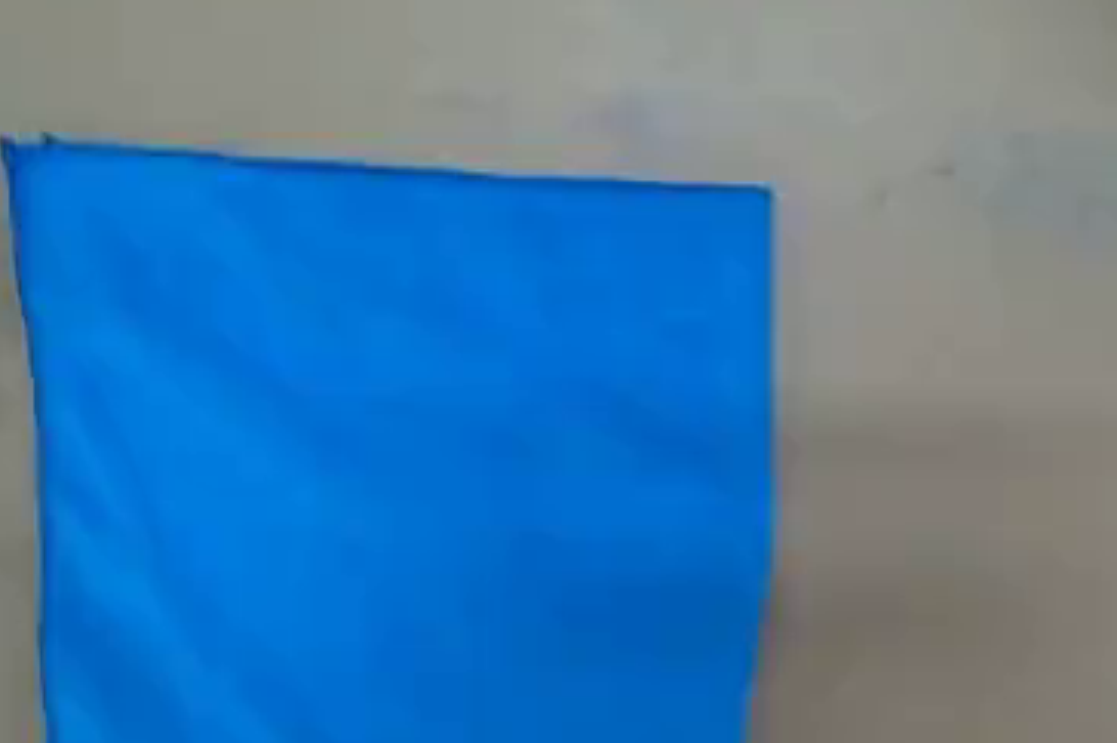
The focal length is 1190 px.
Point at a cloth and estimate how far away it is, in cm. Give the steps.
Pixel: (406, 443)
Endpoints: (40, 474), (772, 524)
Size in the image = sqrt((772 - 40)**2 + (524 - 474)**2) = 734 px
Actual size ~ 37.8 cm
Distance = focal length * actual size / size in the image = 1190 * 37.8 / 734 = 61.3 cm
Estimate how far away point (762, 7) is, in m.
0.572
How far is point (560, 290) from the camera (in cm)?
59.0
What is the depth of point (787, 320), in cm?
59.9
